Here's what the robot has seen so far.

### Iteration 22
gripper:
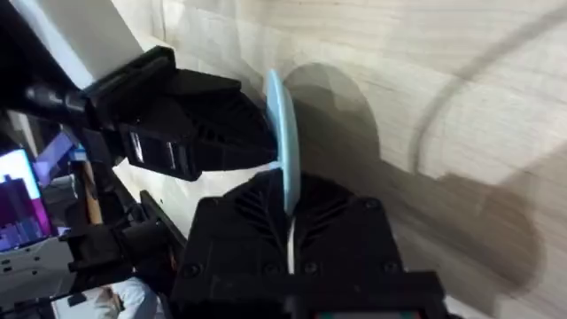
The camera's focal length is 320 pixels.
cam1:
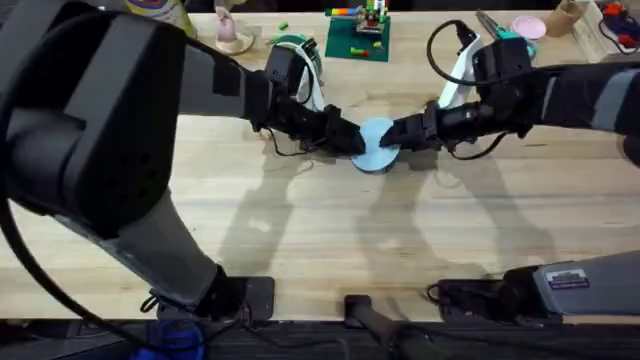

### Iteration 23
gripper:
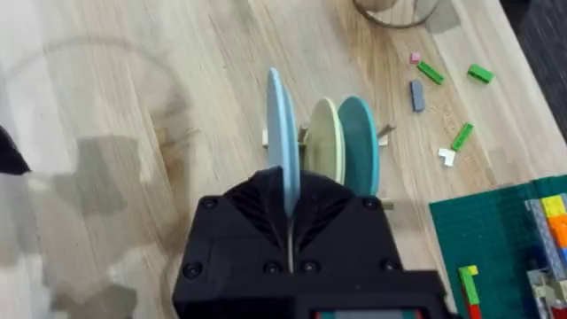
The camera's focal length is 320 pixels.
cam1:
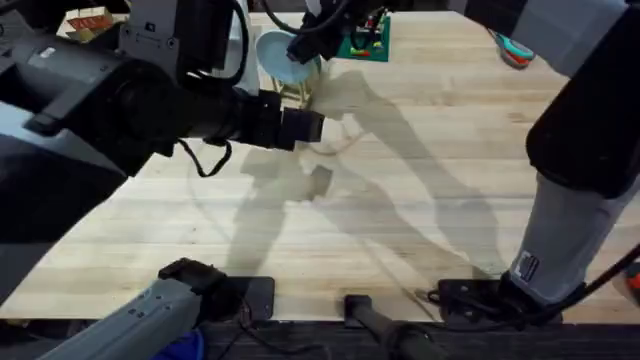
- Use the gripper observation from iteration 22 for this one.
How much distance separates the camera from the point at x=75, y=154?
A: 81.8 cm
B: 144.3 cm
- B
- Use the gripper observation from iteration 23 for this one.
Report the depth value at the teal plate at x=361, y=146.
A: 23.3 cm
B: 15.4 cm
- A
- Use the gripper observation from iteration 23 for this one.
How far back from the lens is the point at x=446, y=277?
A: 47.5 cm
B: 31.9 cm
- B
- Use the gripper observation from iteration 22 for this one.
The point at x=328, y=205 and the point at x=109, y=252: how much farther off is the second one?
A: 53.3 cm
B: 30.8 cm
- B
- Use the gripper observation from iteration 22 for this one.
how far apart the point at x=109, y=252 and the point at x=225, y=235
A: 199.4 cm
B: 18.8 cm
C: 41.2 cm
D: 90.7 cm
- C
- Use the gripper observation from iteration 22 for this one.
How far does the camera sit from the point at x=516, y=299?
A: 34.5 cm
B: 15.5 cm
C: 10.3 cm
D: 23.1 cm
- B
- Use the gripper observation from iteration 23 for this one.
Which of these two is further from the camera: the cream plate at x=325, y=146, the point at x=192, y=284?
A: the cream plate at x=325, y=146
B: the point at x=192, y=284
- A
